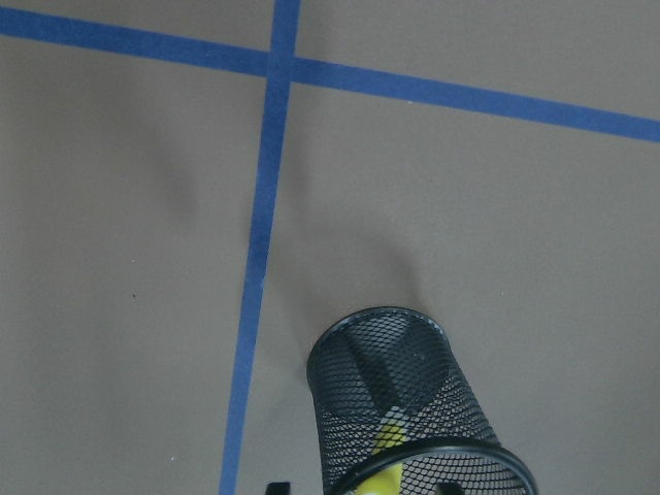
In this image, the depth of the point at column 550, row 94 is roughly 0.215 meters.
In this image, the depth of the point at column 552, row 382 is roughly 0.293 meters.
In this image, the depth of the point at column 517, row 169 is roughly 0.229 meters.
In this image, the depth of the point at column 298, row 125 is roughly 0.209 meters.
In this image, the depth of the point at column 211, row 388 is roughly 0.266 meters.
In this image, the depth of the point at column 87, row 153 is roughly 0.204 meters.
